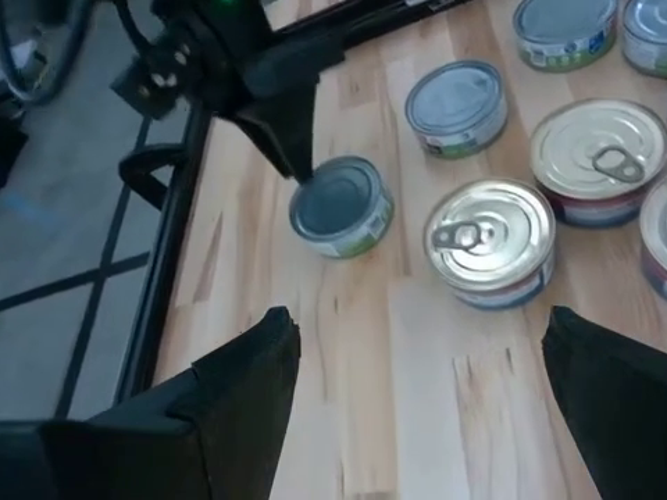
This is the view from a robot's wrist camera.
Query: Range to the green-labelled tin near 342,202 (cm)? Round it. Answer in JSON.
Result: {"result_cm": 37}
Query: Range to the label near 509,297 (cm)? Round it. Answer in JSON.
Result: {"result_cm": 29}
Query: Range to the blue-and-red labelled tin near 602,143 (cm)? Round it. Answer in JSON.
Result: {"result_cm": 30}
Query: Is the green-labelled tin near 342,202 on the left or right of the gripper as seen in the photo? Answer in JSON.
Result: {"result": "left"}
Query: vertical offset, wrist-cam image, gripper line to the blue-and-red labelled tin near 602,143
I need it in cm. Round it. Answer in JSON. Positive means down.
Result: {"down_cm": -2}
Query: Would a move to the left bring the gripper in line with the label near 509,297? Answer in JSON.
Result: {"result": false}
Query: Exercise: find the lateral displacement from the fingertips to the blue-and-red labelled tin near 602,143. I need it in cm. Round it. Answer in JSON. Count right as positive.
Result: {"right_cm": 14}
